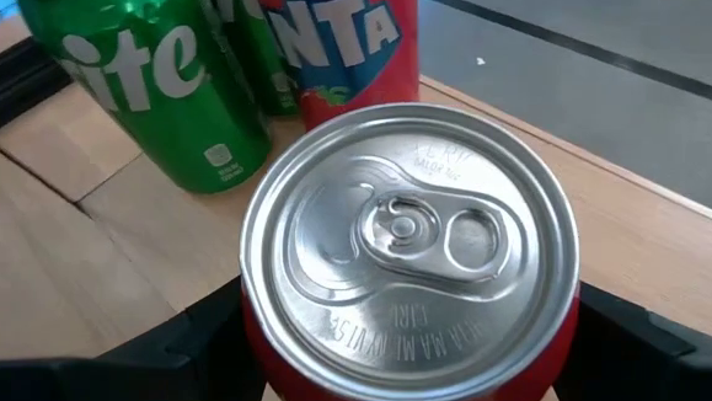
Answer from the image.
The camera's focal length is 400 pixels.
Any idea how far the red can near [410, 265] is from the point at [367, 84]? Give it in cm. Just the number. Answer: 11.9
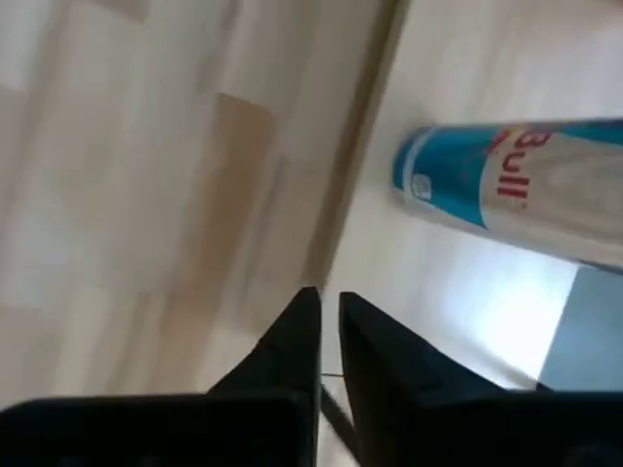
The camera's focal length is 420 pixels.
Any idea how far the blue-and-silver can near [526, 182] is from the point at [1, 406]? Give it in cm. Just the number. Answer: 27.3
